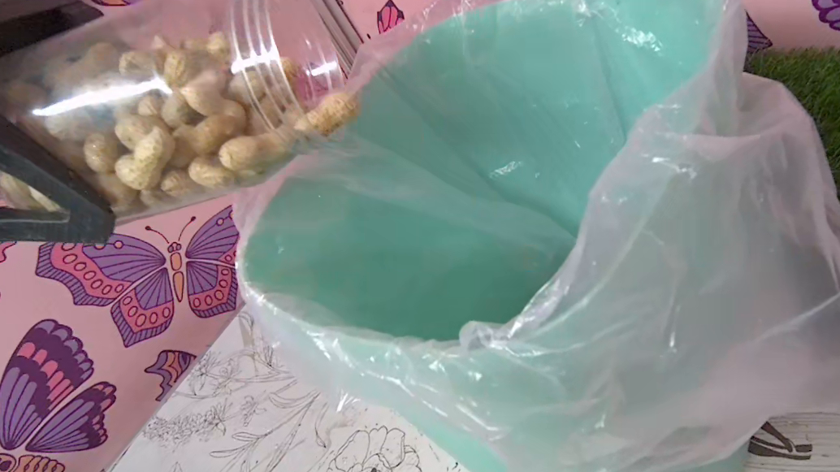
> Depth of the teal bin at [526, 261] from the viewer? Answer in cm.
That's 40.1 centimeters.
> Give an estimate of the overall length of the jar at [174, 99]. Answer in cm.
10.7 centimeters end to end.
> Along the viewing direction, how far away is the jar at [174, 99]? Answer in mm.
Looks like 193 millimeters.
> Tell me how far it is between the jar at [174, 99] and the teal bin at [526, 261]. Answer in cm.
approx 26.3 centimeters
